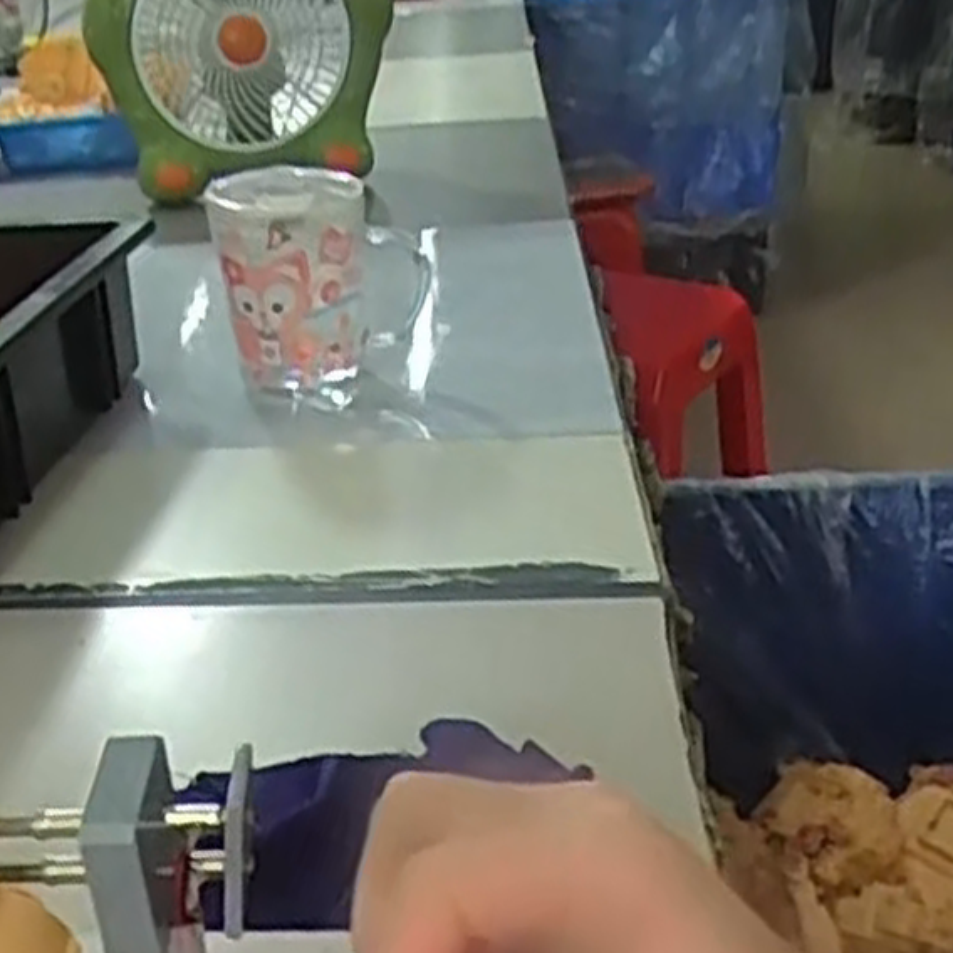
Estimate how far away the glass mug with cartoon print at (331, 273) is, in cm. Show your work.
Edge pixels: (318, 169), (318, 409)
Physical size ≈ 13.8 cm
Size in the image = 409 − 169 = 240 px
Focal length ≈ 1330 px
Depth = focal length × physical size / size in the image = 1330 × 13.8 / 240 = 76.5 cm
